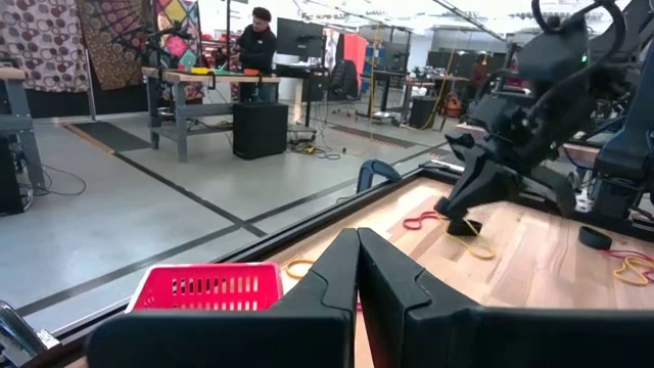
my fingertips and the red basket at (223, 286): how far apart (mm)?
=> 222
